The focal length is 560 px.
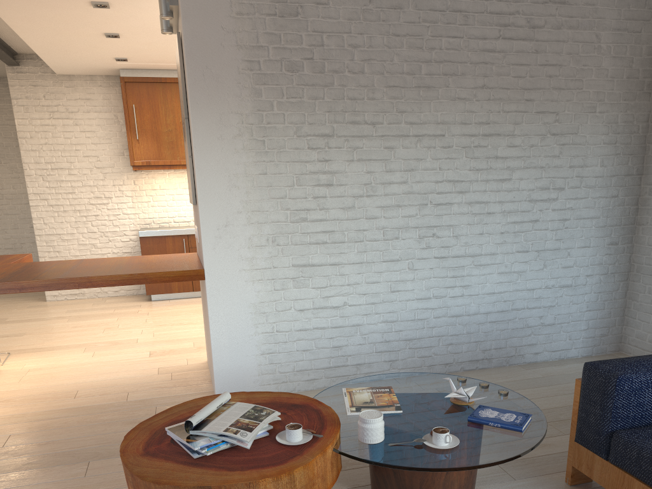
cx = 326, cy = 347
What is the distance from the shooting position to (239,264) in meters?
3.62

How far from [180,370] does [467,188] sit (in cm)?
260

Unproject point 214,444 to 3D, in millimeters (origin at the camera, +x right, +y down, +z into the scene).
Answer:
(-425, 366, 2111)

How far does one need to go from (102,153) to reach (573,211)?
5845 millimetres

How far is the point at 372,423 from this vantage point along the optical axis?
2.20 metres

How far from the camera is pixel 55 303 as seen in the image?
739 centimetres

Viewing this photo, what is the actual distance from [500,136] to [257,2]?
71.0 inches

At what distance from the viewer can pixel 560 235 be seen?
418 centimetres

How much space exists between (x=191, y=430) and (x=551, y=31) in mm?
3565

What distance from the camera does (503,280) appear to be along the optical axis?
4.15 metres

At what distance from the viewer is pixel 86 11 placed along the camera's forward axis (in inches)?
177

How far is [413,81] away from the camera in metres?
3.59

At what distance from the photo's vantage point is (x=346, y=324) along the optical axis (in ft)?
12.9

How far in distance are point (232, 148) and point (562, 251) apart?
2.55 m

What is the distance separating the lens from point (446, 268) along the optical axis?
13.2 ft

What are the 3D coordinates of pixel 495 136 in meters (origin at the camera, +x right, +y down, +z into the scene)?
(1.17, -1.46, 3.84)

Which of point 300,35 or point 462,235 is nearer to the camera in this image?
point 300,35

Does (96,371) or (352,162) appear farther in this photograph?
(96,371)

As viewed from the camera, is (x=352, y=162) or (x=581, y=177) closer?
(x=352, y=162)

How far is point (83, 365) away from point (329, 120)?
2.89 metres

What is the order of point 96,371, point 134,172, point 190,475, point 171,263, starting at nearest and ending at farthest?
point 190,475 < point 171,263 < point 96,371 < point 134,172

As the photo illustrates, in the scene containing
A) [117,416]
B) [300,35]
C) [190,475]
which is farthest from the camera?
[117,416]

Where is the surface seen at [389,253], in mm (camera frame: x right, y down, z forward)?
(445, -660, 3864)
